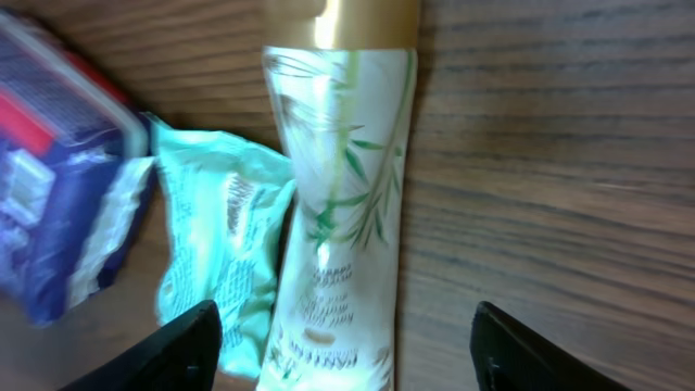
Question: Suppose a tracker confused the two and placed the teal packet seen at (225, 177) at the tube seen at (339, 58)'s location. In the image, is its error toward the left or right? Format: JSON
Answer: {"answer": "right"}

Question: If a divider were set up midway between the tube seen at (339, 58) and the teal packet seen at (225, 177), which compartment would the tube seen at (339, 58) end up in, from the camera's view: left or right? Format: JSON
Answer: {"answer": "right"}

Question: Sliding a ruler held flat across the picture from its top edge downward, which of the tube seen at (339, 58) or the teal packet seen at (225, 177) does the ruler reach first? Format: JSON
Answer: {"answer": "the tube"}

